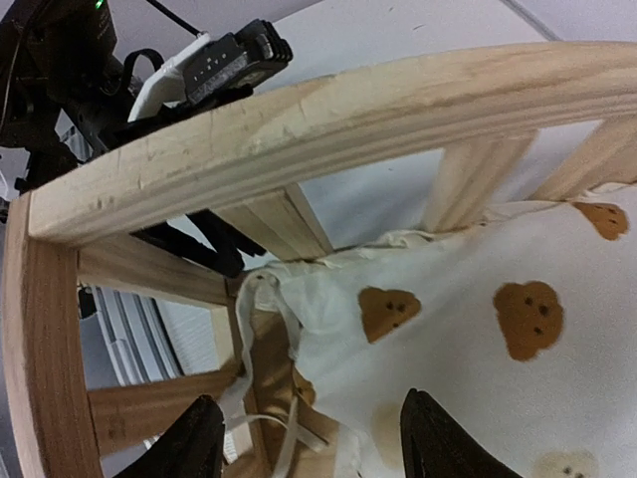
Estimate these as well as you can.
Q: Does the pillow at x=505, y=316 come after or before the image centre in a left-to-right scan?
A: After
Q: Suppose a hand presses on the camera-view left side of the slat at x=41, y=324 and shoves it sideways; will the slat at x=41, y=324 go away from the gripper or toward the gripper?
A: Toward the gripper
